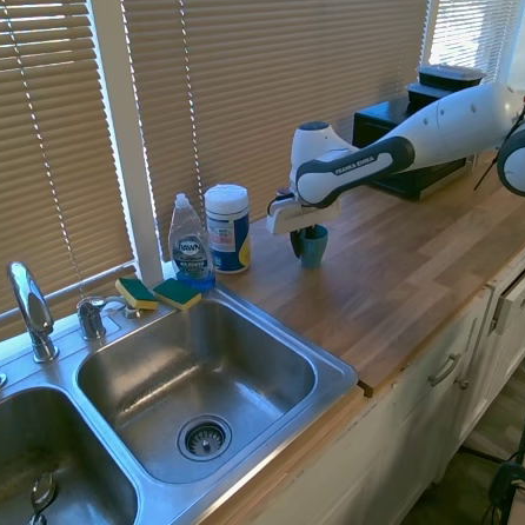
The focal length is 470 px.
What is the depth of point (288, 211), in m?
1.087
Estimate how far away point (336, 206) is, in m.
1.157
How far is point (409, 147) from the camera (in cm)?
80.7
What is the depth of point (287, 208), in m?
1.081
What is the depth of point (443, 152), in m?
0.803
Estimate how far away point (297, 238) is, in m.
1.158
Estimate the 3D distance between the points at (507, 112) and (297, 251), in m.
0.588
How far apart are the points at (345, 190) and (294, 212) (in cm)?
22.4
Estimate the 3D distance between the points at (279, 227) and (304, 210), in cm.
7.4
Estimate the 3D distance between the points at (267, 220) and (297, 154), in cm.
17.4
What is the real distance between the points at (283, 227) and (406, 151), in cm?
37.9
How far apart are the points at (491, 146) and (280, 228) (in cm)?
48.6
